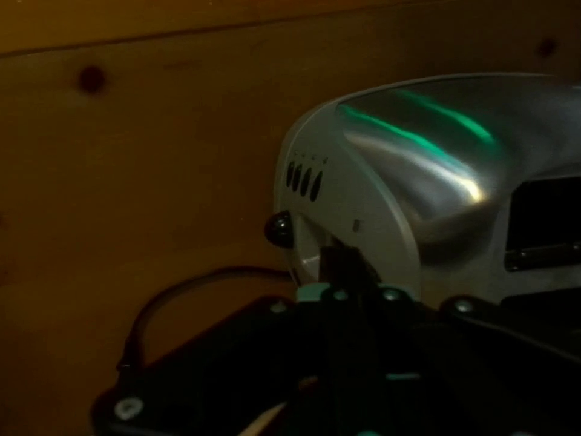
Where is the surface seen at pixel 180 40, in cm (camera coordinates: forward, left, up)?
(30.2, 7.6, 12.2)

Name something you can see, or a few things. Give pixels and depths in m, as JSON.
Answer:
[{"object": "round black knob", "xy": [279, 229], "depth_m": 0.283}]

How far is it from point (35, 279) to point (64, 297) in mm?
25

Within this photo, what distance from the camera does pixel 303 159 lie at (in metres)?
0.267

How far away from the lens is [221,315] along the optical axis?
0.371 meters

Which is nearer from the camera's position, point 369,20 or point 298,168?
point 298,168

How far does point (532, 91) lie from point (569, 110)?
1.08 inches

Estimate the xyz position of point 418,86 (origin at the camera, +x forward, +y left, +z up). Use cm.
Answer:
(29.1, -8.2, 8.4)

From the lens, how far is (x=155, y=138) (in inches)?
12.47

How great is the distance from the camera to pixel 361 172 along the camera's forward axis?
8.35 inches

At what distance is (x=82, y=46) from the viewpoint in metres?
0.289

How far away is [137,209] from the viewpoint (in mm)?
328

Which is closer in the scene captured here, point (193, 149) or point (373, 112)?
point (373, 112)

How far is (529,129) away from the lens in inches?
7.71

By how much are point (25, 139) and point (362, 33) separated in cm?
25.1

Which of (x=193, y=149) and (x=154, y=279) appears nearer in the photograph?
(x=193, y=149)

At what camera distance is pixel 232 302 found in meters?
0.369

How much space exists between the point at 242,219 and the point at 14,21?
0.203 m
